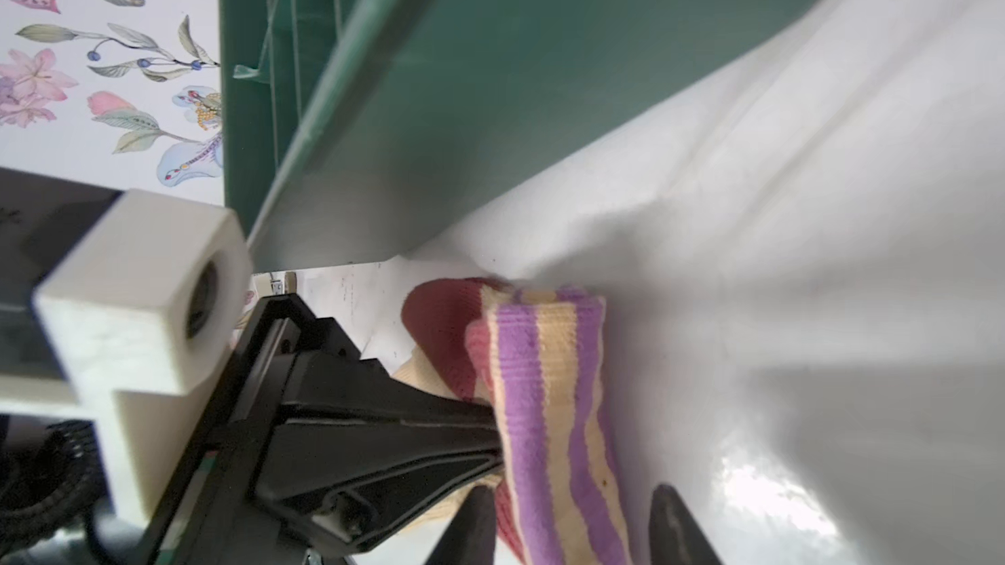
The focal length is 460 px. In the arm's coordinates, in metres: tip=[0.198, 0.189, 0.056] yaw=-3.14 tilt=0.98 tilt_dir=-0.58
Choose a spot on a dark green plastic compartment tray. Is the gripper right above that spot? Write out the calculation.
Dark green plastic compartment tray: pixel (464, 13)
Spot straight below the gripper: (692, 453)
Offset right in the picture ≈ 0.013 m, ignoring height (the point only appears left of the landing spot because of the viewpoint)
Offset up in the picture ≈ 0.082 m
Picture right, in the arm's axes = (cos(yaw), sin(yaw)) = (cos(-3.14), sin(-3.14)) = (-1.000, -0.002)
Picture up, in the arm's axes = (-sin(yaw), cos(yaw)) = (0.002, -1.000)
Move = offset right × picture right + offset up × picture up = 0.013 × (-1.000, -0.002) + 0.082 × (0.002, -1.000) = (-0.013, -0.082) m
Target = tip + move = (0.198, 0.189) + (-0.013, -0.082) = (0.185, 0.107) m
Distance to move = √((-0.013)² + (-0.082)²) = 0.083 m
Lined up (within 0.02 m)? 0.083 ≥ 0.02, so no
